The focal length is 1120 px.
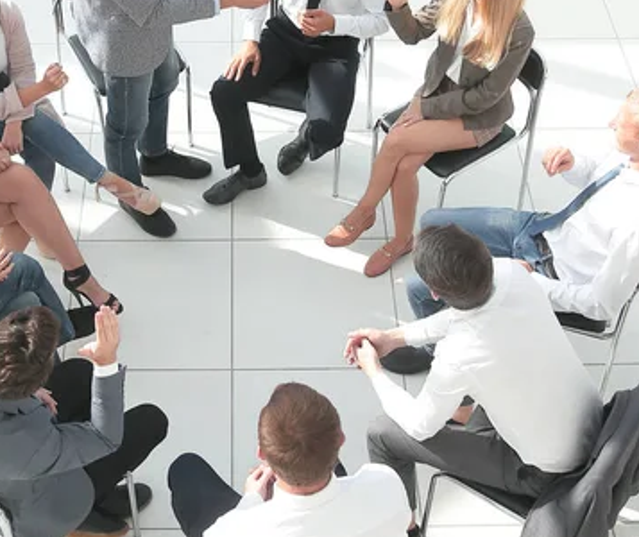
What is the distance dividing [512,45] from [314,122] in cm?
75

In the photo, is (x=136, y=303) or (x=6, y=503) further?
(x=136, y=303)

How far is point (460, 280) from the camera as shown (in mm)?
2504

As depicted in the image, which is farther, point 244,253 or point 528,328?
point 244,253

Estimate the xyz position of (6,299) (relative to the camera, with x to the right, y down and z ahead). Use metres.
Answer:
(-0.89, 0.09, 3.14)

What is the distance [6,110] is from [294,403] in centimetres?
173

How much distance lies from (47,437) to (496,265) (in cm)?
110

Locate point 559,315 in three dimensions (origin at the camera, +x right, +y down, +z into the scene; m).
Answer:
(0.67, 0.13, 3.19)

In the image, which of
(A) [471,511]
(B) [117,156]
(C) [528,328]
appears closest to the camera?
(C) [528,328]

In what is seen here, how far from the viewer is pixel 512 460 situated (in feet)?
9.19

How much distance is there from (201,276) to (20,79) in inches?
35.3

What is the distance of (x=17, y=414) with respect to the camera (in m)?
2.46

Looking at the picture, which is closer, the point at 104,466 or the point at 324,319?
the point at 104,466

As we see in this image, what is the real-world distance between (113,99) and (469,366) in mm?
1678

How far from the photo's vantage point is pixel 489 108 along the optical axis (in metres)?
3.55

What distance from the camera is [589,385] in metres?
2.70

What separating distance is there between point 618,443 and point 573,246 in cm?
82

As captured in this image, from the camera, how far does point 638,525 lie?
323 centimetres

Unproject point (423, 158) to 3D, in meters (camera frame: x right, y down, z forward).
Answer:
(0.34, -0.36, 3.67)

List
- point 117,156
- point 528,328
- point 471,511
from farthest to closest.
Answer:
point 117,156
point 471,511
point 528,328

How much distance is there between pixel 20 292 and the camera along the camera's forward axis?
317cm

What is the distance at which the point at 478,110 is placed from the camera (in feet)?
11.6

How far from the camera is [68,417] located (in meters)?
2.88
